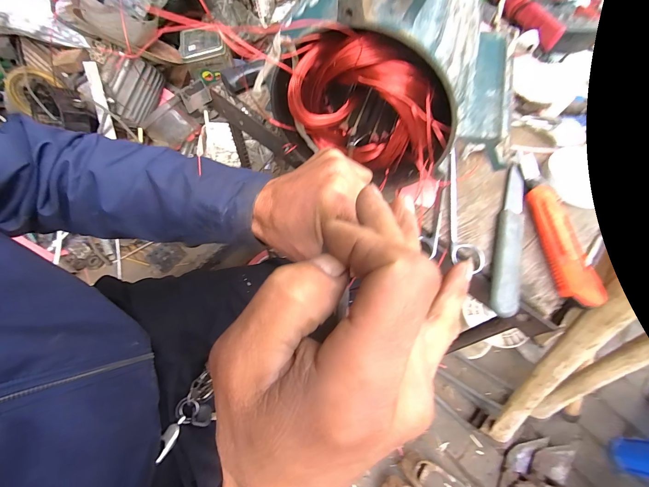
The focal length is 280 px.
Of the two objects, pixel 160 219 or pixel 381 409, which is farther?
pixel 160 219

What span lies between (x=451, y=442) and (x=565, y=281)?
2.931 feet

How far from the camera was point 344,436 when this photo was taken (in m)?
0.08

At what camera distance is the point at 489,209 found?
12.83 inches

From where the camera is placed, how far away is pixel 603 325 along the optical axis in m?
0.31

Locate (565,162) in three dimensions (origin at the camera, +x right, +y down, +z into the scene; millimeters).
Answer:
(297, -99, 350)

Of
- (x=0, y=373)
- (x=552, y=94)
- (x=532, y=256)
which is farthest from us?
(x=552, y=94)

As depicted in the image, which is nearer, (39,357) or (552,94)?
(39,357)

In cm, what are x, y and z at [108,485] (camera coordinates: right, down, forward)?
(-17.7, 19.8, 23.2)

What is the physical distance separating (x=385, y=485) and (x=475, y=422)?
350mm

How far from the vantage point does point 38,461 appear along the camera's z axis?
7.16 inches

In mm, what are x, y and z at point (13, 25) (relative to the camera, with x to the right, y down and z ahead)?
(-804, -565, 735)

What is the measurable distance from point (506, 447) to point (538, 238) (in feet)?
3.14

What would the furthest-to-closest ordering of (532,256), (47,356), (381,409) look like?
(532,256)
(47,356)
(381,409)

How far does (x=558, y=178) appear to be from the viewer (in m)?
0.34

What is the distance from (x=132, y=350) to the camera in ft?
0.94

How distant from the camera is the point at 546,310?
0.27m

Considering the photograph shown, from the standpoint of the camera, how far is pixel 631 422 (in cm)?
100.1

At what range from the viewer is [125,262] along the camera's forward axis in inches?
29.44

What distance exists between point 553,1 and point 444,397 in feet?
3.42

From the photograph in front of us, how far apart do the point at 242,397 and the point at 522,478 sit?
3.737 feet

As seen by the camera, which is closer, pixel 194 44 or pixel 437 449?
pixel 194 44

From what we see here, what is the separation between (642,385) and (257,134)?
159.1 centimetres
